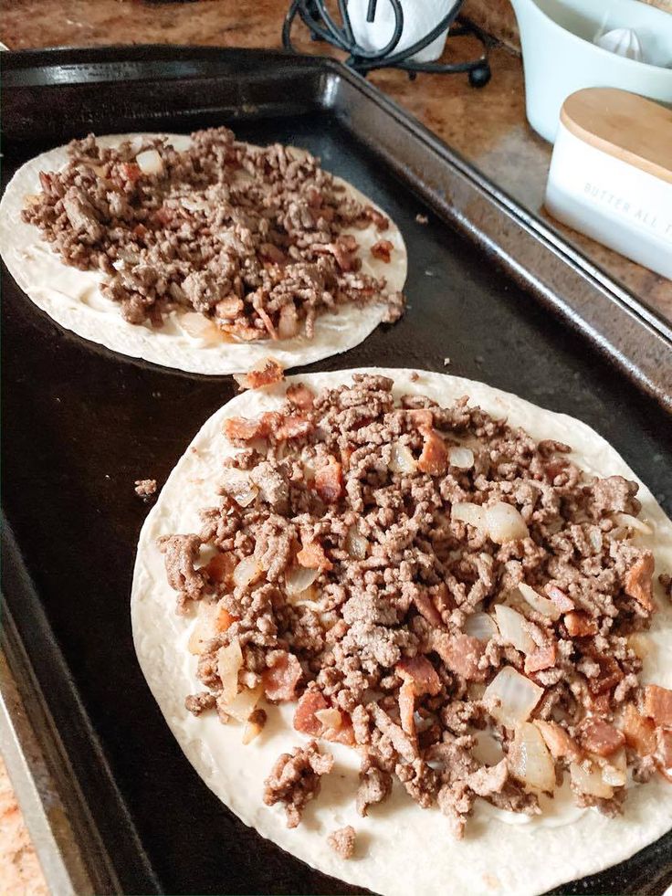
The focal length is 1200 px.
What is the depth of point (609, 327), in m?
0.510
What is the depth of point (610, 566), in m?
0.430
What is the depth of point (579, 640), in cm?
41.0
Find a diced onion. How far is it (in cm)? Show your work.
Pixel: (531, 759)
Endpoints: (519, 726), (545, 792)
Apparent size = √((545 − 519)² + (792 − 726)²) = 71 px
Real size ≈ 2.2 cm
Depth = focal length × real size ÷ apparent size = 1200 × 2.2 ÷ 71 = 37.2 cm
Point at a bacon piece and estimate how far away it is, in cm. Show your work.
Pixel: (642, 581)
Endpoints: (642, 555), (645, 608)
Apparent size = √((645 − 642)² + (608 − 555)²) = 53 px
Real size ≈ 1.9 cm
Depth = focal length × real size ÷ apparent size = 1200 × 1.9 ÷ 53 = 43.0 cm
